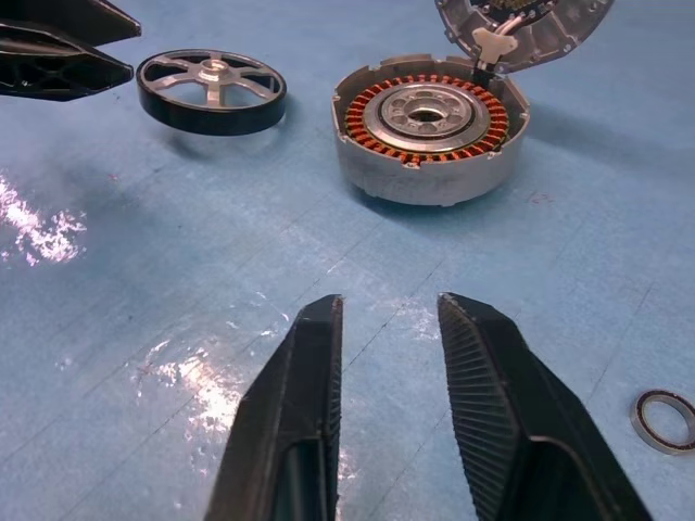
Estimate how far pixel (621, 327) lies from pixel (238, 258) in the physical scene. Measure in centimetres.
16.6 cm
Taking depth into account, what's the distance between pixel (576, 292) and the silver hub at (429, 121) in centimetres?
10.7 cm
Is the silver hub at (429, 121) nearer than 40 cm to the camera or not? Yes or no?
yes
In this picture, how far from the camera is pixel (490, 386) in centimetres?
7.0 cm
